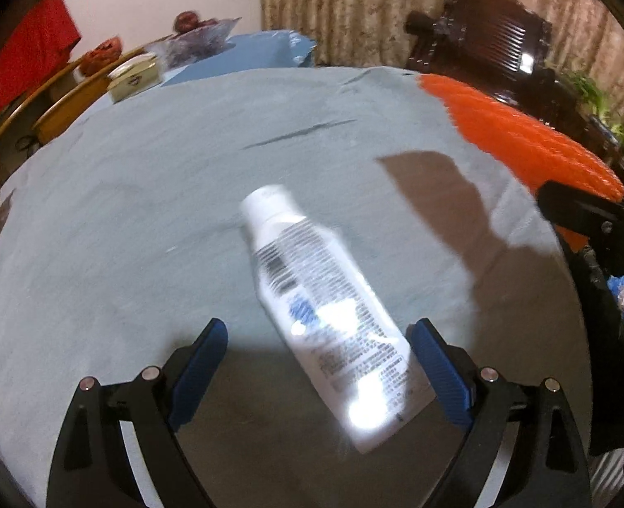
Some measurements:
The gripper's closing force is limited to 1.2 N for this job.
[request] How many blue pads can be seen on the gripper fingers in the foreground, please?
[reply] Two blue pads
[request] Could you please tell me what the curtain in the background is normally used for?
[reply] It is normally used to cover a window or doorway for privacy or shade.
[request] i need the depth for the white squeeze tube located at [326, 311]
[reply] Around 10.9 cm
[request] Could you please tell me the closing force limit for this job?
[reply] 1.2 N
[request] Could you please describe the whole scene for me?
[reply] A white item with printed text lies on a grey-covered surface, between two dark gripper fingers with blue pads. Behind it are an orange textured item, a red cloth, a small box and some dark wooden furniture. A patterned curtain hangs in the background.
